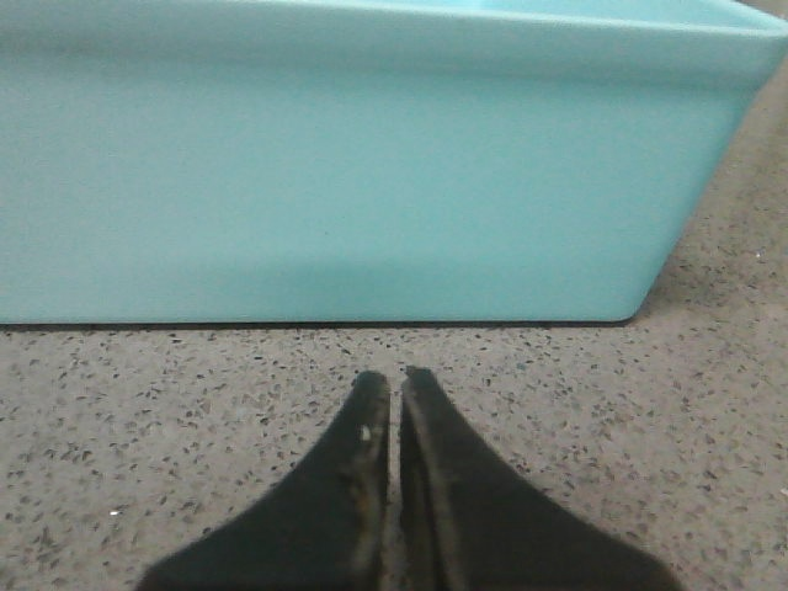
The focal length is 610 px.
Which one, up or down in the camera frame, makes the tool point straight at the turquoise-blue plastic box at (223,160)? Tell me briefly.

Up.

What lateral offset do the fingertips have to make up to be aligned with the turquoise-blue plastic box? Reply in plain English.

Roughly 43 mm to the left for the turquoise-blue plastic box.

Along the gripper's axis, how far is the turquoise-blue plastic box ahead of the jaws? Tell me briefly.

That'd be 61 mm.

